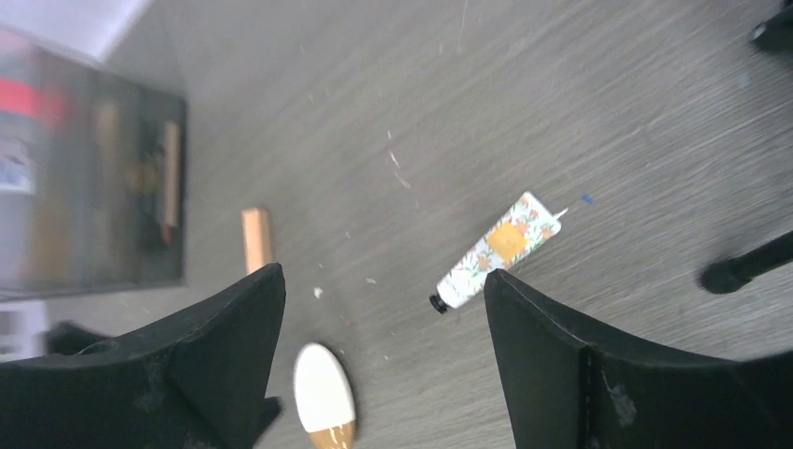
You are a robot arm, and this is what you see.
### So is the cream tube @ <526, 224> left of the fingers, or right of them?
right

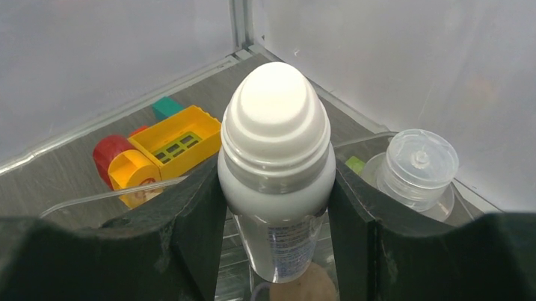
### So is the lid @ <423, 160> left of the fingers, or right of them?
right

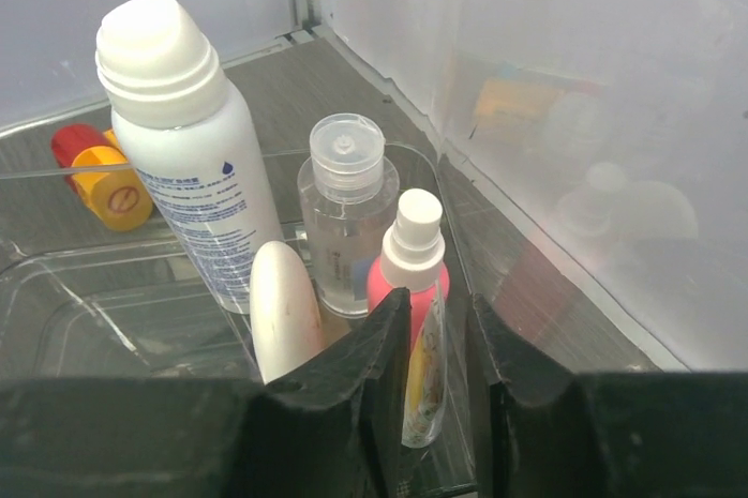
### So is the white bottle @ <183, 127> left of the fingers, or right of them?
left

